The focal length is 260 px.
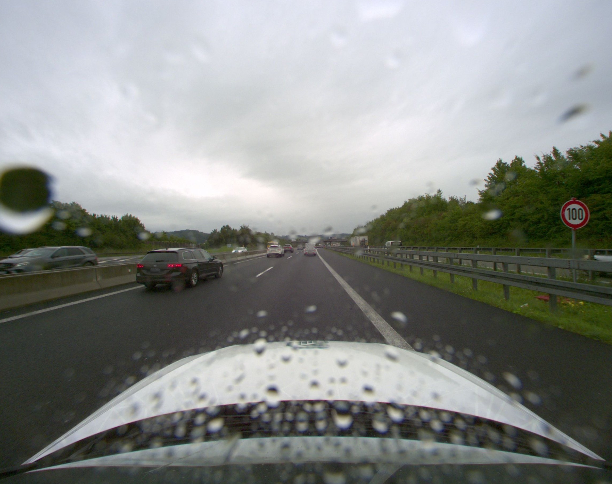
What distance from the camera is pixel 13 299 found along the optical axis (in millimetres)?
6462

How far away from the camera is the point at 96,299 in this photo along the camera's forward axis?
24.5 ft

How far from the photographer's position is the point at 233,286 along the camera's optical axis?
31.7ft

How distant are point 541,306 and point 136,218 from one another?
92.2 m

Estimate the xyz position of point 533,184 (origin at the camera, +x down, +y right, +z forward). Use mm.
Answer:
(-6023, 24137, 27676)

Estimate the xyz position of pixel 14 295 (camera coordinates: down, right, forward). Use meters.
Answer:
(1.34, -7.43, 6.52)

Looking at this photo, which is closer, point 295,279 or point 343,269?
point 295,279

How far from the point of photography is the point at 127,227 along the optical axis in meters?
75.4

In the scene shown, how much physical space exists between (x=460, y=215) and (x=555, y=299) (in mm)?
39566

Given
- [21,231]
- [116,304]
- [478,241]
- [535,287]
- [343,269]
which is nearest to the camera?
[535,287]

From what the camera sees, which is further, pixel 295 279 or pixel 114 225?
pixel 114 225

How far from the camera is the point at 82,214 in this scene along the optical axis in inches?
2171

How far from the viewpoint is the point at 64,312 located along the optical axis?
6.13 meters

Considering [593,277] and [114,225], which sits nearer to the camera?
[593,277]

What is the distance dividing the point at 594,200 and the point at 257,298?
2931 centimetres

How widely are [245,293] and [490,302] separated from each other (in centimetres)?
684

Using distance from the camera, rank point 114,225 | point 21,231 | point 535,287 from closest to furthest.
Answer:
point 535,287
point 21,231
point 114,225

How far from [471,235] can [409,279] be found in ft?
103

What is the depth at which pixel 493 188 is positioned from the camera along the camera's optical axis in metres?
37.4

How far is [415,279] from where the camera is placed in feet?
35.0

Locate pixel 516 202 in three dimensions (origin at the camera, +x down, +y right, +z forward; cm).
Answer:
(-417, 2247, 2771)

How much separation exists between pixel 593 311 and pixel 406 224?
58.6 meters

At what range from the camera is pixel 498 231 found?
3092 cm
